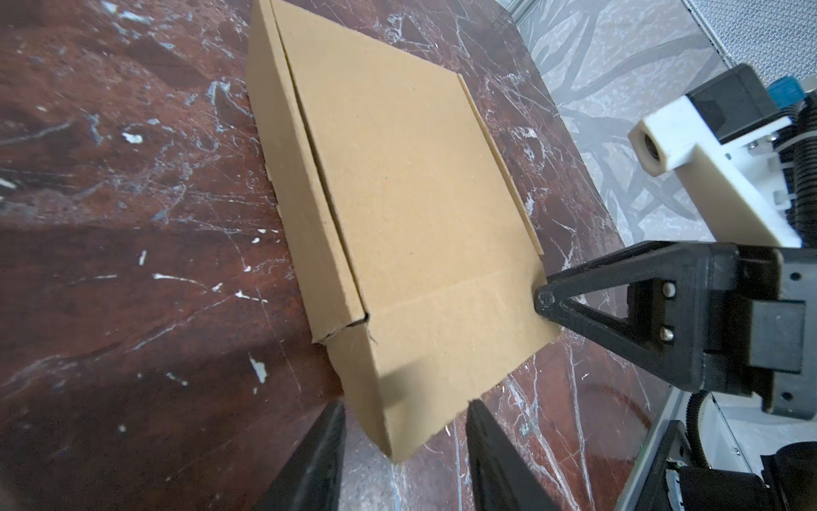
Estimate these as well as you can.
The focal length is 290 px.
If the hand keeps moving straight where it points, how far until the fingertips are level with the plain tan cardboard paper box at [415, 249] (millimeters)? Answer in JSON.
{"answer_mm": 62}
